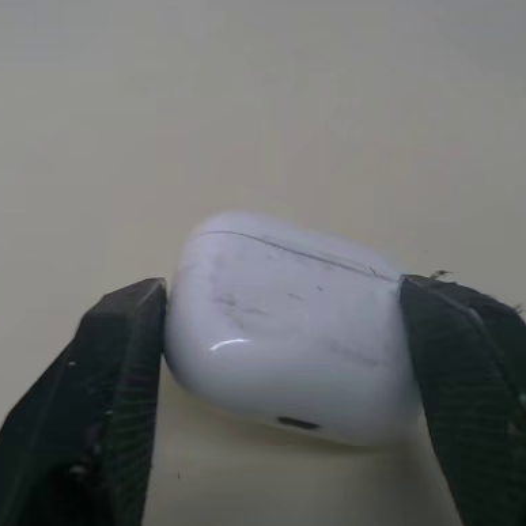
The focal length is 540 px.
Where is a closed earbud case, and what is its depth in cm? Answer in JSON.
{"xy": [290, 325], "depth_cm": 9.1}
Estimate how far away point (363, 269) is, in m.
0.105
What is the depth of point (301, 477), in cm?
9.1
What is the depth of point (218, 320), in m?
0.088
